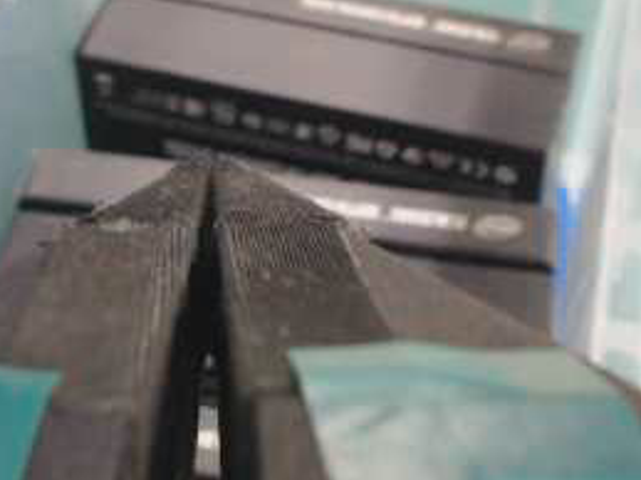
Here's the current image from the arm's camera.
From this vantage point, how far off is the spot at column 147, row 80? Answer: 461 mm or so.
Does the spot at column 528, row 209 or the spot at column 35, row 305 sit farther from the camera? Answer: That would be the spot at column 528, row 209.
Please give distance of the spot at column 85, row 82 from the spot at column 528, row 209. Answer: It's about 140 mm.
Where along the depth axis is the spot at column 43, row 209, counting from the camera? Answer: The spot at column 43, row 209 sits about 421 mm away.
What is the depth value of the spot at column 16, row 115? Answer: About 442 mm from the camera.
